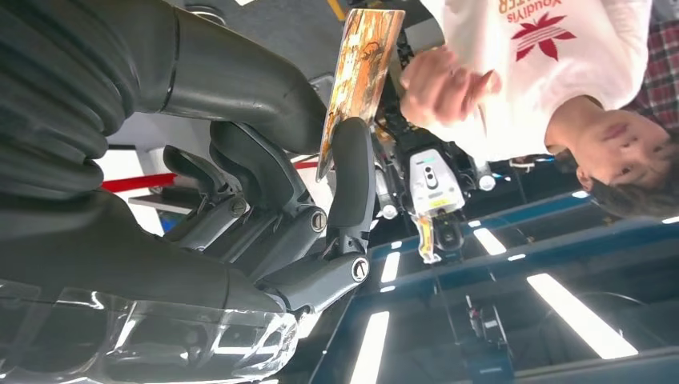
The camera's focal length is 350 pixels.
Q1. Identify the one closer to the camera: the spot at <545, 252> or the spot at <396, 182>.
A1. The spot at <396, 182>.

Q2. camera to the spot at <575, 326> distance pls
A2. 230 centimeters.

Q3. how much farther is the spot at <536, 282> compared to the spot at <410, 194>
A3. 111 centimeters.

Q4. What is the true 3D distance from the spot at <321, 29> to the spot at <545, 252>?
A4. 304 centimeters.

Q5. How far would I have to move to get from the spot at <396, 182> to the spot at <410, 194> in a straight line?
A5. 13 centimeters.

